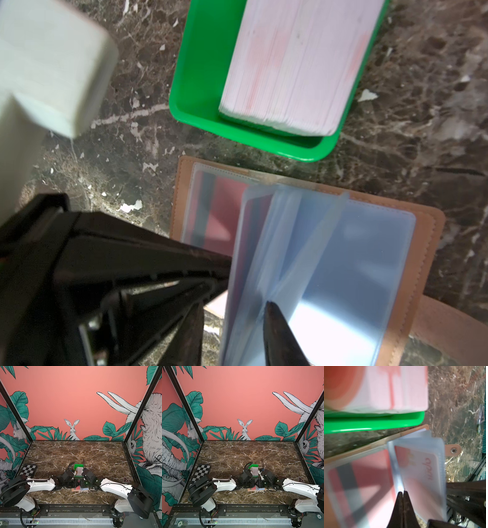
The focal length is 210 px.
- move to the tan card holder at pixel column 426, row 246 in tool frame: Right by 9.9 centimeters, up by 1.7 centimeters, forward by 2.2 centimeters.
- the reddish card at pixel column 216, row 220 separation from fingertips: 7.4 centimeters.
